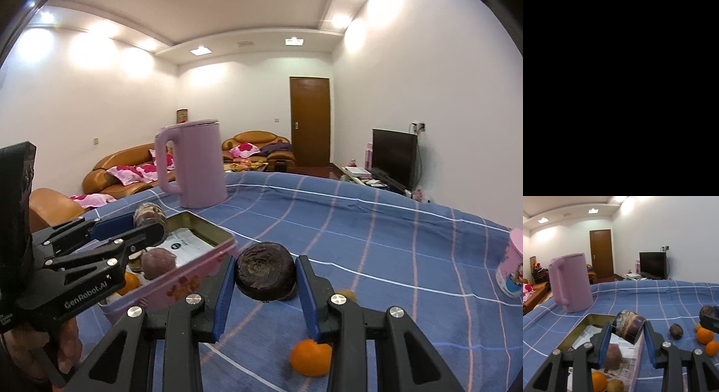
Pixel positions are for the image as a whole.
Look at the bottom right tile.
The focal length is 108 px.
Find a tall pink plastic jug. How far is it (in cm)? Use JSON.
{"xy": [570, 282], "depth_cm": 33.6}
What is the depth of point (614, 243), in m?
3.926
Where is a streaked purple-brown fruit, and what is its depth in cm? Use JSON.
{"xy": [628, 328], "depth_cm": 10.8}
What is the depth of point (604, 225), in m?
3.631
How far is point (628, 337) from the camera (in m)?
0.107
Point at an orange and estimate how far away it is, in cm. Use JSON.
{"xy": [599, 381], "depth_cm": 11.6}
